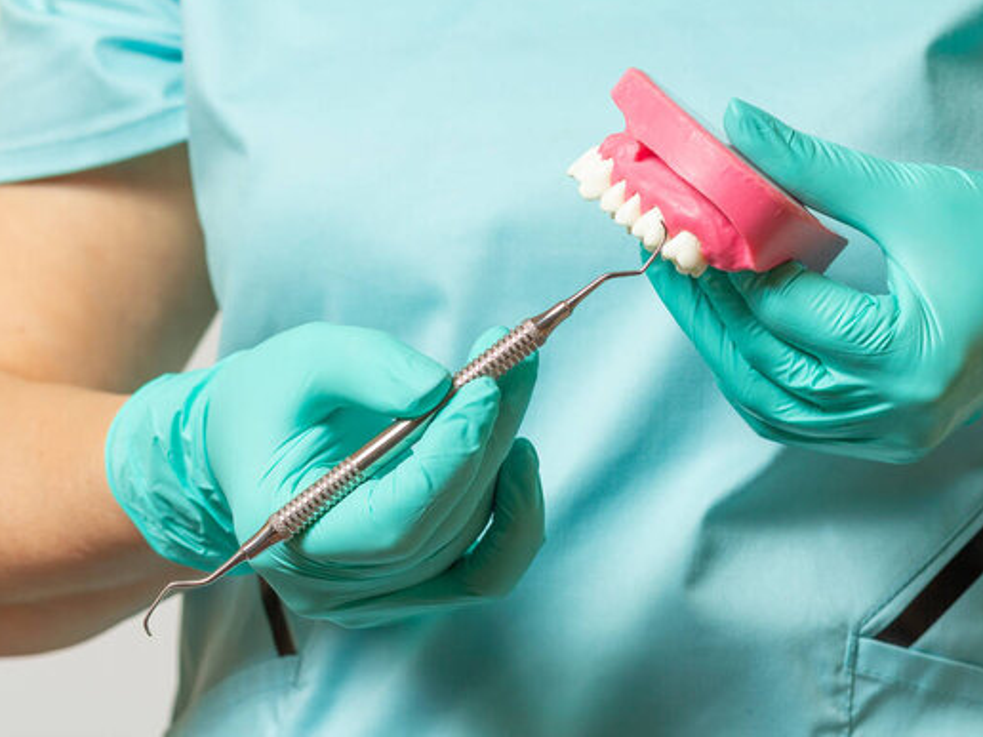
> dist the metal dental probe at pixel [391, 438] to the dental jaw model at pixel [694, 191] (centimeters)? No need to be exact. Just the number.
10
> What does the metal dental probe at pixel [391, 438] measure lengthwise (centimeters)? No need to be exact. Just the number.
17
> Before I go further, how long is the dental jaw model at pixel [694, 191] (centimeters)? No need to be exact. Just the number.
6
